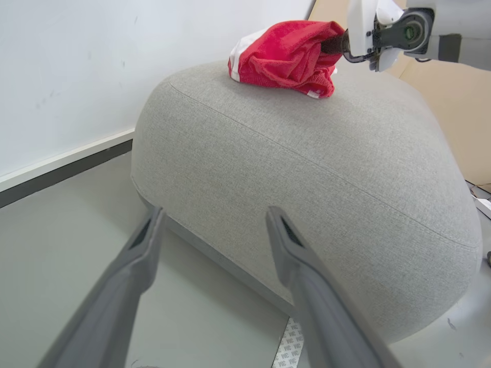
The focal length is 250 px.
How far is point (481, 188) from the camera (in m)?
1.25
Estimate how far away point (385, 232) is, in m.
0.30
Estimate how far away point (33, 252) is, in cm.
46.0
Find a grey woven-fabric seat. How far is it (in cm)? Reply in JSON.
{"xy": [316, 169], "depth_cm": 32.5}
